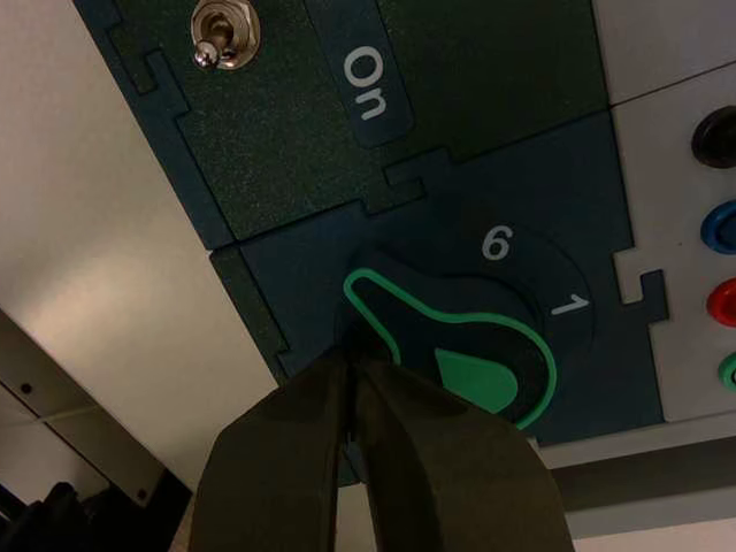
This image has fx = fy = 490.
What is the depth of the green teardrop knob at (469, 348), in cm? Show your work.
Real size ~ 5.9 cm
Endpoints: (344, 286), (554, 391)
Apparent size = sqrt((554 - 344)**2 + (391 - 286)**2) = 235 px
Depth = focal length * real size / apparent size = 490 * 5.9 / 235 = 12.3 cm
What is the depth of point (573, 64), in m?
0.11
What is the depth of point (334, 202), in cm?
13.0
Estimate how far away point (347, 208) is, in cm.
13.1
